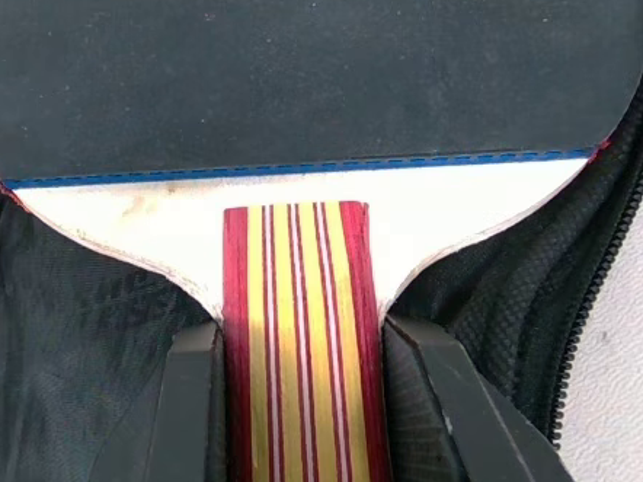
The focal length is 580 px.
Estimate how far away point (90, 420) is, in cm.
12.6
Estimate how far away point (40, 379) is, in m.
0.134
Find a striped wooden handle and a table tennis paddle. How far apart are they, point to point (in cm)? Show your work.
Striped wooden handle: at (303, 425), depth ≈ 8.0 cm
Table tennis paddle: at (294, 48), depth ≈ 11.4 cm
Offset in the image plane ≈ 6.7 cm
Depth offset = 11.4 − 8.0 = 3.4 cm
Straight-line distance = √(offset in the image plane² + depth offset²) = √(6.7² + 3.4²) = 7.5 cm
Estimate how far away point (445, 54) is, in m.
0.111
